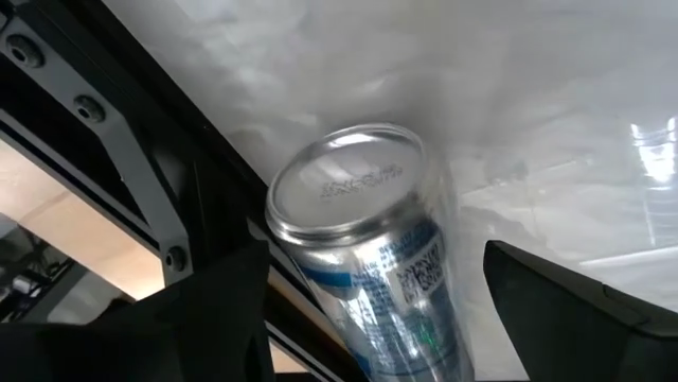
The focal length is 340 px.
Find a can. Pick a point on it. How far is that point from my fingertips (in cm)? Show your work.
Where the fingertips would meet: at (373, 254), depth ≈ 11.0 cm
Can: at (354, 200), depth ≈ 8.9 cm
Forward = object depth − fingertip depth = 8.9 − 11.0 = -2.1 cm
Right of the fingertips ≈ -0.7 cm
Down from the fingertips ≈ -1.8 cm
Distance = √(forward² + right² + down²) = √((-2.1)² + (-0.7)² + (-1.8)²) = 2.9 cm
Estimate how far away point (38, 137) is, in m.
0.13
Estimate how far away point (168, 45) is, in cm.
11.3
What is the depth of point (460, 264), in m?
0.16
